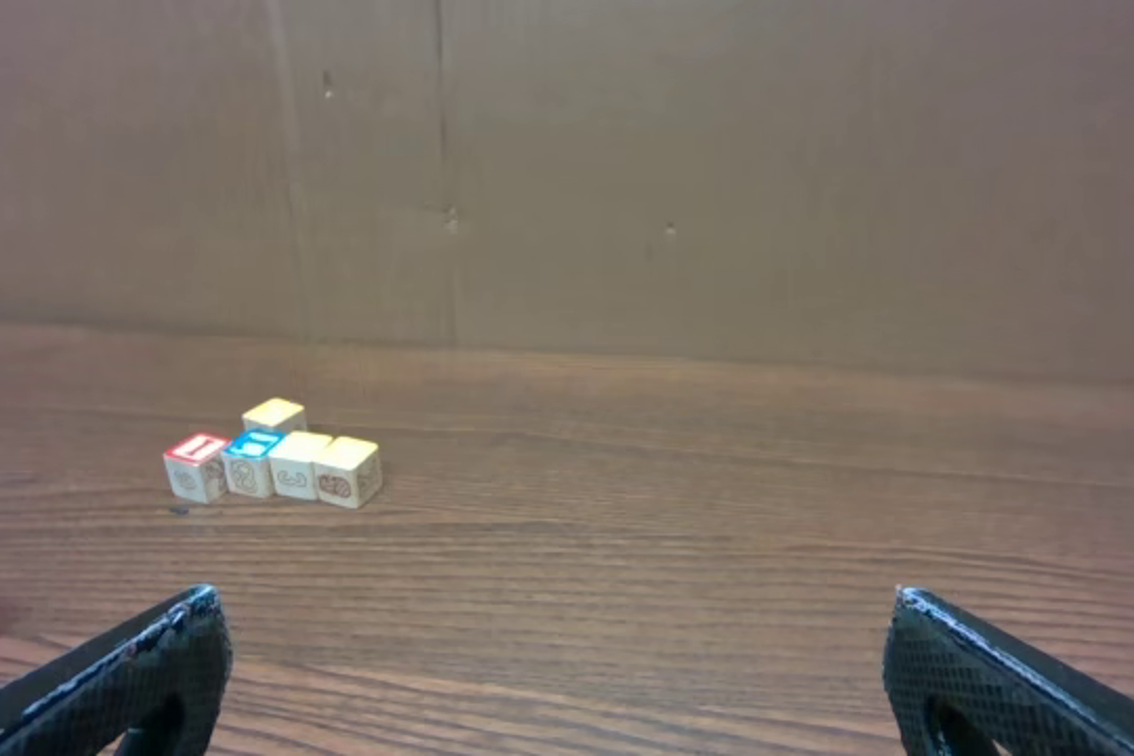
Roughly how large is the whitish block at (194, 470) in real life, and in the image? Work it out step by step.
Physical size ≈ 4.1 cm
Opposite edges: (193, 500), (196, 435)
Size in the image = √((196 - 193)² + (500 - 435)²) = 65 px
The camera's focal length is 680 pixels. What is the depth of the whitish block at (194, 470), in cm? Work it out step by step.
Depth = focal length · physical size / size in the image = 680 · 4.1 / 65 = 42.9 cm
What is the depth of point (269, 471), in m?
0.425
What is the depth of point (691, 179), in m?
0.558
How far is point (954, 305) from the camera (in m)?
0.576
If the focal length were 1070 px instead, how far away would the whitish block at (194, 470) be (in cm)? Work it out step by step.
Depth = focal length · physical size / size in the image = 1070 · 4.1 / 65 = 67.5 cm
